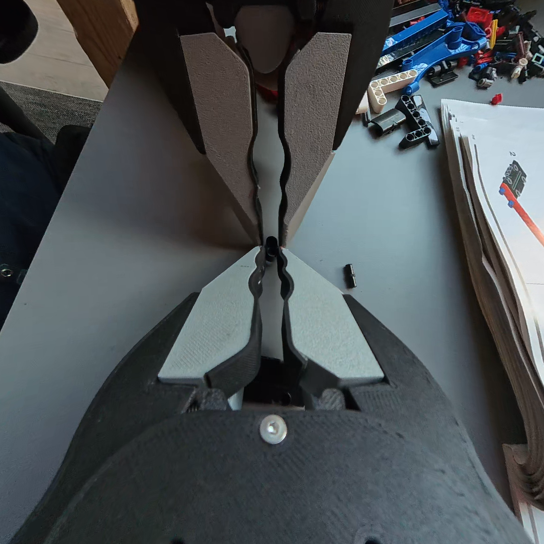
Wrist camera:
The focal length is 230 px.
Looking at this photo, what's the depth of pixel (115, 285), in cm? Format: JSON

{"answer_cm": 14.5}

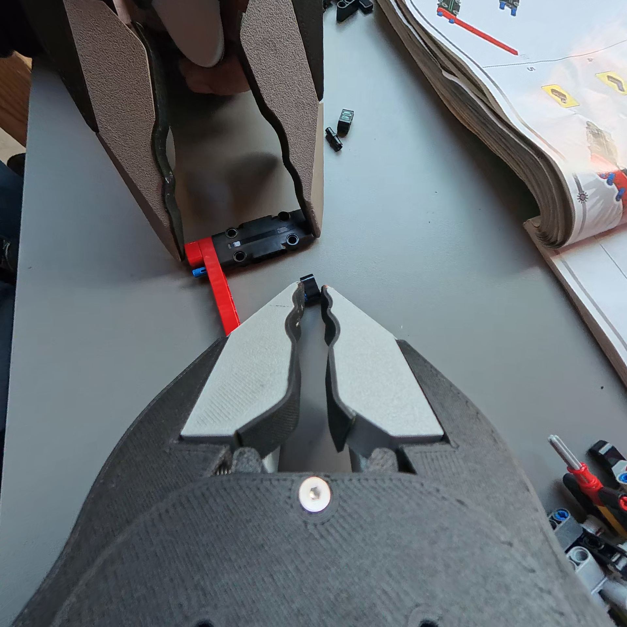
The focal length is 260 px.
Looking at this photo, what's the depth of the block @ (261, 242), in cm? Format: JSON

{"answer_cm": 15.5}

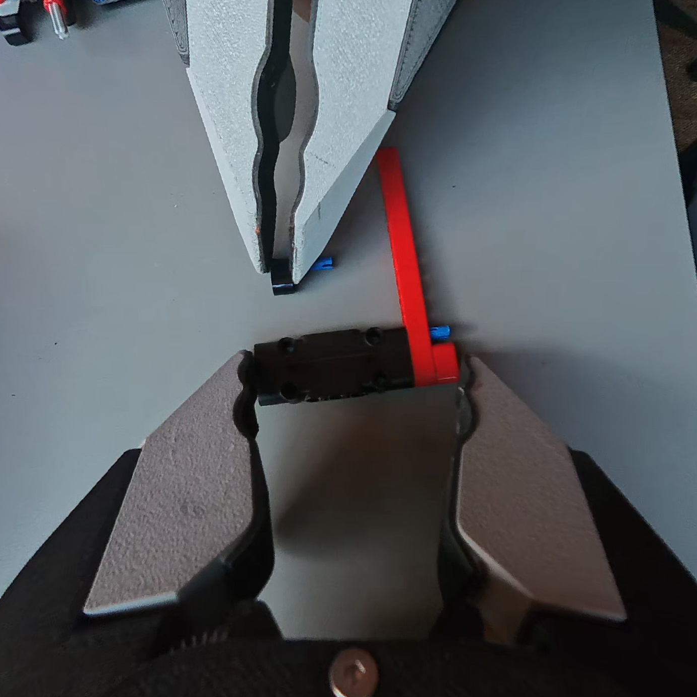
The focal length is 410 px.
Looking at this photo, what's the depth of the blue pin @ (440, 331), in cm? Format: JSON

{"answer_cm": 15.0}

